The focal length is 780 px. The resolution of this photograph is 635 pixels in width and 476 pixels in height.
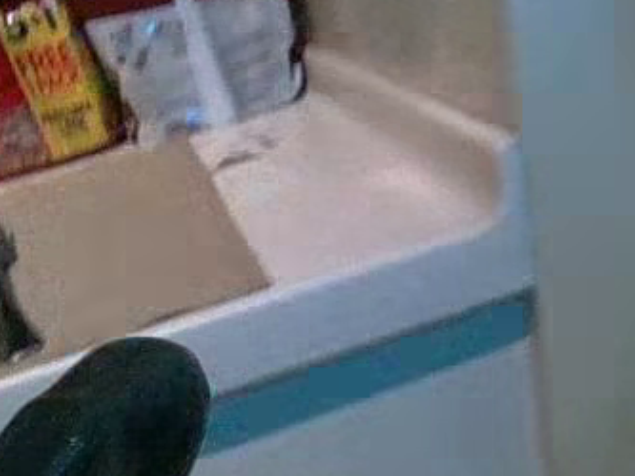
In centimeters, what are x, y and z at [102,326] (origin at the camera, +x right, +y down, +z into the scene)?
(-9.1, 3.8, 33.7)

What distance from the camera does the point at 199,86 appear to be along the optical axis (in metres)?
0.620

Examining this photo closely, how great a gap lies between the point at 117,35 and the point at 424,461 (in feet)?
1.300

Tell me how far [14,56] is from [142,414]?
0.584 metres

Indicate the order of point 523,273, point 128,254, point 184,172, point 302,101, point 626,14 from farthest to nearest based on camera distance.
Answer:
1. point 302,101
2. point 184,172
3. point 128,254
4. point 523,273
5. point 626,14

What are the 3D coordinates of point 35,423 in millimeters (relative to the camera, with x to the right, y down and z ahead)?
(-27, 18, 74)

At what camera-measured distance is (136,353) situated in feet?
0.302

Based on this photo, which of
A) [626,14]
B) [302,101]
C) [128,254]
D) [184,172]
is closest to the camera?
[626,14]

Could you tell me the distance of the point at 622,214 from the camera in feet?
1.118

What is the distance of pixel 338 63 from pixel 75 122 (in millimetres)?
213

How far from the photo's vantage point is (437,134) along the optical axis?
0.395m

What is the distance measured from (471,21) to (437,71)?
6.0cm

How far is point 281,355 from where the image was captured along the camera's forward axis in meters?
0.326

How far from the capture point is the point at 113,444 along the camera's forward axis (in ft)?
0.249

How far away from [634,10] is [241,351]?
0.680ft

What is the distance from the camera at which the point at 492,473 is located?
0.400 metres

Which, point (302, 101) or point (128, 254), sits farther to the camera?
point (302, 101)

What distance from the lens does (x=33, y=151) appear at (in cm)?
62.9

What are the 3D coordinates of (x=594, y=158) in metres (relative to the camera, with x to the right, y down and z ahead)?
(0.118, -0.034, 0.327)

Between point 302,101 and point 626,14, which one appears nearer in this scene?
point 626,14

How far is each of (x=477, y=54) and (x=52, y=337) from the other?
0.721 ft

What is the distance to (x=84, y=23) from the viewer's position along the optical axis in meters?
0.613

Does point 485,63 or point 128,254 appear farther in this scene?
point 128,254
